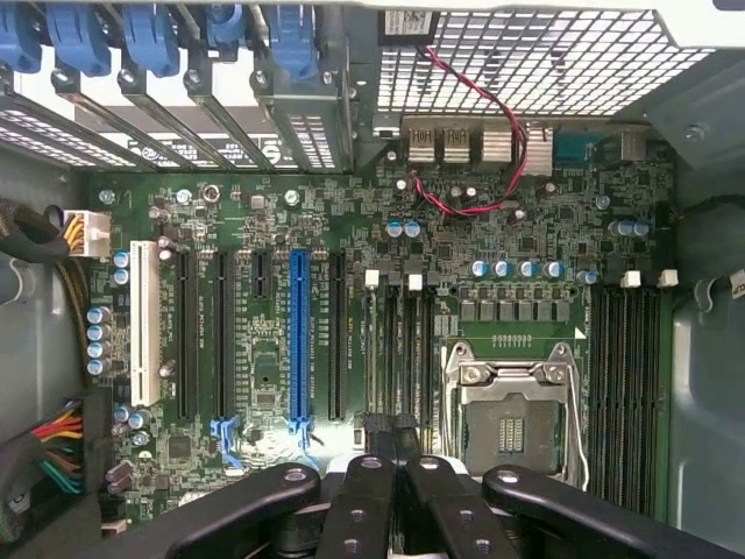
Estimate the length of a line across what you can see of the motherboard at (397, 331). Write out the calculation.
True size ≈ 27.4 cm
Opposite edges: (96, 349), (596, 320)
Apparent size = sqrt((596 - 96)^2 + (349 - 320)^2) = 501 px
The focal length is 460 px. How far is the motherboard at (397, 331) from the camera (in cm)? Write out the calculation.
Depth = focal length * true size / apparent size = 460 * 27.4 / 501 = 25.2 cm
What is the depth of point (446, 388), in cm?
25.2
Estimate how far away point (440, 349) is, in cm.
25.4
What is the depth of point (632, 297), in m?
0.252
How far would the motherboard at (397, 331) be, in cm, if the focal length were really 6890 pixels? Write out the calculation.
Depth = focal length * true size / apparent size = 6890 * 27.4 / 501 = 376.8 cm
